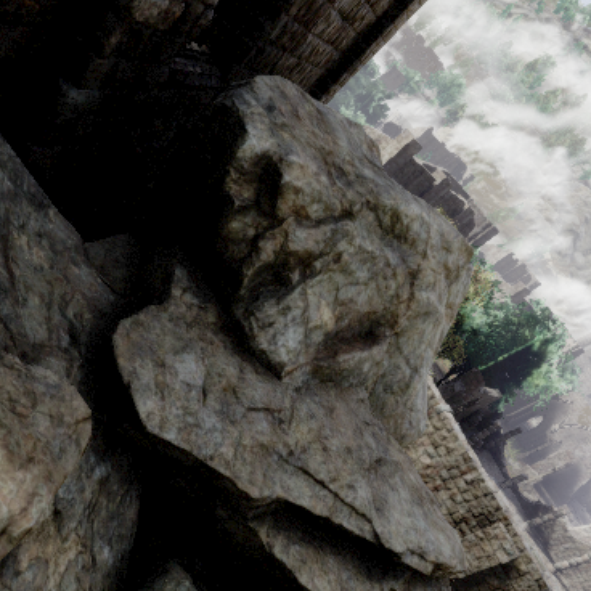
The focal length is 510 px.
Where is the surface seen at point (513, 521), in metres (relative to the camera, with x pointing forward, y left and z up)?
(20.70, -8.38, -8.91)

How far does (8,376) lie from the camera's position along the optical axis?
2204mm

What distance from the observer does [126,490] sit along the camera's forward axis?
3.89 metres

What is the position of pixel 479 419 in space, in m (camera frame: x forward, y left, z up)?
(45.10, -15.26, -10.74)

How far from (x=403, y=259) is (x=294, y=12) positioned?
402 cm

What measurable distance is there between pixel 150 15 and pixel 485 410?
47.2 metres

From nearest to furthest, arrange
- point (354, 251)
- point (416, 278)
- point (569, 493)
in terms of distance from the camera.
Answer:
point (354, 251) < point (416, 278) < point (569, 493)

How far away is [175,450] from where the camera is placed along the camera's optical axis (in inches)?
149

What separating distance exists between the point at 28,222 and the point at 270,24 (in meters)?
5.36

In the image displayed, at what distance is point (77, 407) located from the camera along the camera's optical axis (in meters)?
2.48

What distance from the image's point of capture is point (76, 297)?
152 inches

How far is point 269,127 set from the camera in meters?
4.79

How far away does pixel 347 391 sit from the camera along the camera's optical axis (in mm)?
6703

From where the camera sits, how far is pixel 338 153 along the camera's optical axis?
5.97 m

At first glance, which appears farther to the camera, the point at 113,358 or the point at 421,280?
the point at 421,280

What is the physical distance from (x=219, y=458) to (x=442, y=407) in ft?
66.7

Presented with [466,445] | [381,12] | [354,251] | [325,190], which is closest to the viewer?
[325,190]

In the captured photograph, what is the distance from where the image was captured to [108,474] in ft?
12.1

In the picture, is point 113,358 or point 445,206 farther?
point 445,206

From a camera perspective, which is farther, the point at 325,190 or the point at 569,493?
the point at 569,493

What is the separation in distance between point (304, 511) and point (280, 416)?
2.99 ft

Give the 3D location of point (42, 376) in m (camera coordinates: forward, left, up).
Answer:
(2.37, 1.25, -0.40)

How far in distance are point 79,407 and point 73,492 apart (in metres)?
1.11
